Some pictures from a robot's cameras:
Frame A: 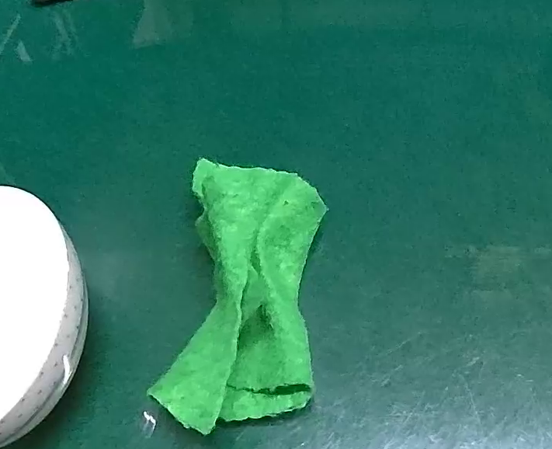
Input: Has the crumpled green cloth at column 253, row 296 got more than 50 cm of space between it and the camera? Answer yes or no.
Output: no
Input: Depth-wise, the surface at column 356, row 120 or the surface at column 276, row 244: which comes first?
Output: The surface at column 276, row 244 is nearer.
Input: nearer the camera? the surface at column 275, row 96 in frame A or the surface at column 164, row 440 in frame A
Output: Should be the surface at column 164, row 440 in frame A.
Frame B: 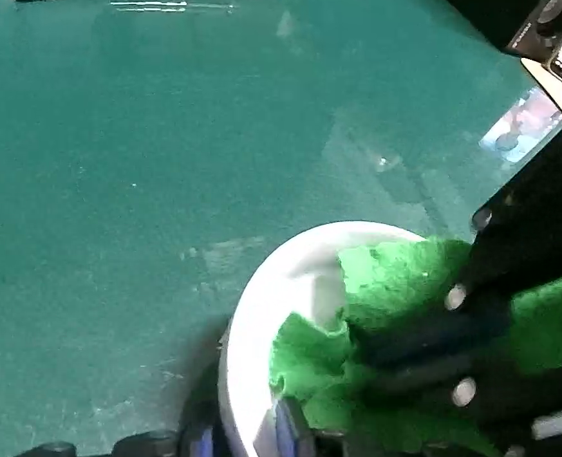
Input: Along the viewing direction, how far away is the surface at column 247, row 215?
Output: It's about 21.9 cm away.
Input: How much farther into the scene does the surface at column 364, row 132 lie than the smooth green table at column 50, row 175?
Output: Close to 8.9 cm.
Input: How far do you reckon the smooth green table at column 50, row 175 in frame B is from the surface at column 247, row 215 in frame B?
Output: My estimate is 9.3 cm.
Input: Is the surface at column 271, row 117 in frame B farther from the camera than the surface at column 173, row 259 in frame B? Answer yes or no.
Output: yes
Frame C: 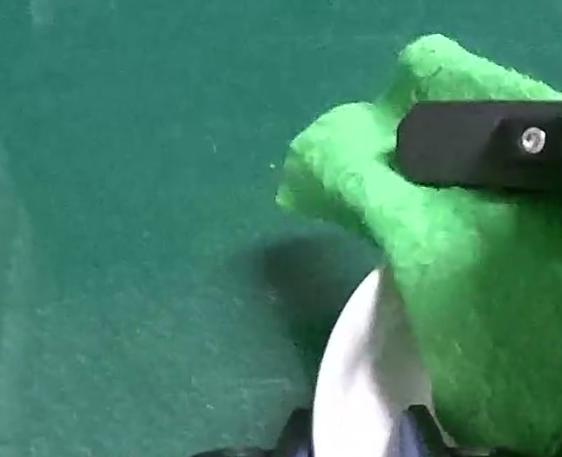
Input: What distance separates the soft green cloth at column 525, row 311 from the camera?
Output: 11.2 cm, roughly.
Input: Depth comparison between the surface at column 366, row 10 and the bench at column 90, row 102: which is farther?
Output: It would be the surface at column 366, row 10.
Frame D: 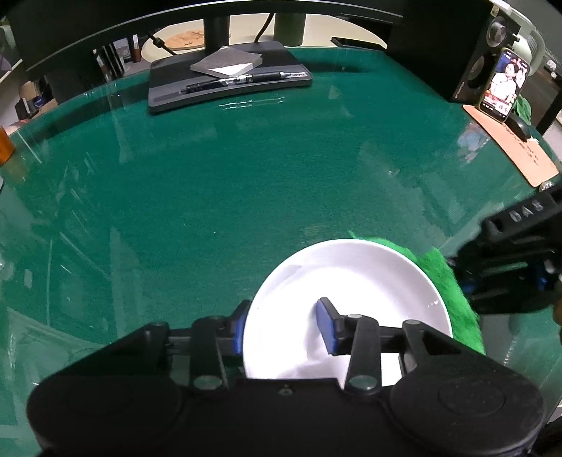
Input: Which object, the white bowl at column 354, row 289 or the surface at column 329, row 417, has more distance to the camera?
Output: The white bowl at column 354, row 289 is more distant.
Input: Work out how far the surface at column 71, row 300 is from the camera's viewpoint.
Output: Roughly 15.8 cm.
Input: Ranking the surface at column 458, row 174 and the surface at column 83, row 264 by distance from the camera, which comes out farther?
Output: The surface at column 458, row 174, by depth.
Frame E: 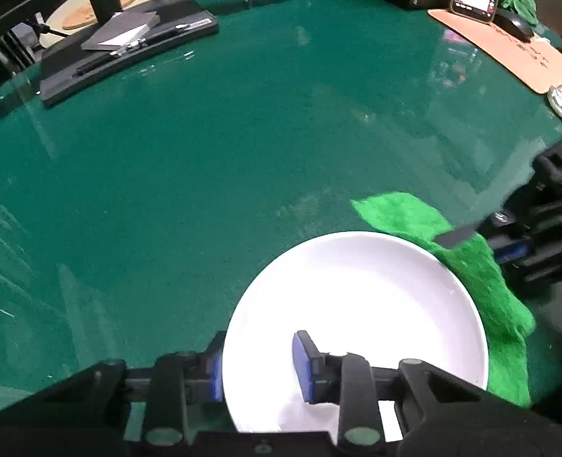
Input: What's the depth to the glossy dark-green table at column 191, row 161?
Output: The camera is 23.9 cm from the glossy dark-green table at column 191, row 161.
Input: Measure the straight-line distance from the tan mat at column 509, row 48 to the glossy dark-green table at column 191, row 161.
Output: Roughly 45.5 cm.
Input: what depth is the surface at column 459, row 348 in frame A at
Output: Its depth is about 22.3 cm.
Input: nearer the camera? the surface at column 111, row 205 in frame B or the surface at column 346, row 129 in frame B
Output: the surface at column 111, row 205 in frame B
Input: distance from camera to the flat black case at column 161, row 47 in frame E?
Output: 32.1 cm, roughly.
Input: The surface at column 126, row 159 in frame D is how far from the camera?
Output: Maybe 23.8 cm.
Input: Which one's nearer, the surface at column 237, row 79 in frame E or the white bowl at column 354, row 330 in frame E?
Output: The white bowl at column 354, row 330 in frame E is closest.
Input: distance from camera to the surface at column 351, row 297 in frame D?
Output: The camera is 14.2 cm from the surface at column 351, row 297 in frame D.
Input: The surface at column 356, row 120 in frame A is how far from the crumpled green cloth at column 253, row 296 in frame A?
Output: Straight line: 12.8 cm.
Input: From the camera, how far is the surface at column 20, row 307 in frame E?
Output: Its depth is about 18.3 cm.
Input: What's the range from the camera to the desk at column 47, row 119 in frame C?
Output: 23.7 cm from the camera.
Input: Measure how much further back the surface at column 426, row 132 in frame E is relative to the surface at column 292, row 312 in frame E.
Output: The surface at column 426, row 132 in frame E is 10.7 cm farther back.
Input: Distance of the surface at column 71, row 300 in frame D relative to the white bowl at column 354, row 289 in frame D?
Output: About 21.2 cm, straight-line.
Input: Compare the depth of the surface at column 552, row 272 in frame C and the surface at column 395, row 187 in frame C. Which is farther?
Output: That's the surface at column 395, row 187 in frame C.
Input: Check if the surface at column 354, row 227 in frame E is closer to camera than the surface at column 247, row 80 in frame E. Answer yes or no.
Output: yes
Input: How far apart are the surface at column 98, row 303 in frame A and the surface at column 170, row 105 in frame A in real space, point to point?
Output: Just about 11.9 cm.
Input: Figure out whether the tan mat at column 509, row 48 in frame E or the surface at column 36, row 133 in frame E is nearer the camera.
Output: Pretty sure it's the surface at column 36, row 133 in frame E.
